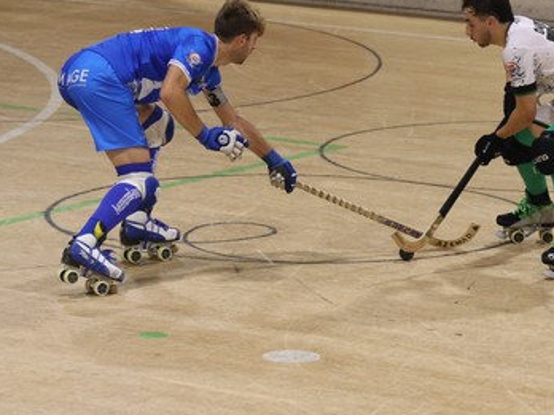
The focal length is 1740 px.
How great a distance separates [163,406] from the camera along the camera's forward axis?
6.99 meters

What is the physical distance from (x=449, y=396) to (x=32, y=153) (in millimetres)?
5054

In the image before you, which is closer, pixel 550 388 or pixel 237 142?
pixel 550 388

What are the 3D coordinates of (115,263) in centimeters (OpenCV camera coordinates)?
(-80, 28, 876)

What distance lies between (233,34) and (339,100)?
15.8ft

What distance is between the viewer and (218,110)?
898 centimetres

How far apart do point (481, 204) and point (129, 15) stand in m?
7.61

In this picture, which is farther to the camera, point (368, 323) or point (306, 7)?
point (306, 7)

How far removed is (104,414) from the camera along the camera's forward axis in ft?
22.6

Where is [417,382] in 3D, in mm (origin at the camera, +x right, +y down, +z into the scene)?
(590, 733, 7296)

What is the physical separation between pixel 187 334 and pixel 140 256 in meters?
1.26

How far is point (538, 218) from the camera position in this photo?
9.64 meters

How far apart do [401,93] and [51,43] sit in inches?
141

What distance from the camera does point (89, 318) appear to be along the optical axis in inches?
321

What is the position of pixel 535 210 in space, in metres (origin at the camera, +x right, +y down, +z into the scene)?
(1.44, 0.02, 9.62)

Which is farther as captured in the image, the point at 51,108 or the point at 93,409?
the point at 51,108

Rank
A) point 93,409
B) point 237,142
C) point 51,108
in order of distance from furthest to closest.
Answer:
1. point 51,108
2. point 237,142
3. point 93,409

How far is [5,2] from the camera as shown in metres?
17.8

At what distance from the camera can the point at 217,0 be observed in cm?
1832

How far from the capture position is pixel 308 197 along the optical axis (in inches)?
416

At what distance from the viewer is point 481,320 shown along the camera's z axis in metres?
8.17

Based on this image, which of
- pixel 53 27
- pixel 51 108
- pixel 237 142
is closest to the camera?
pixel 237 142

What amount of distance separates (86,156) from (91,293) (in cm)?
305
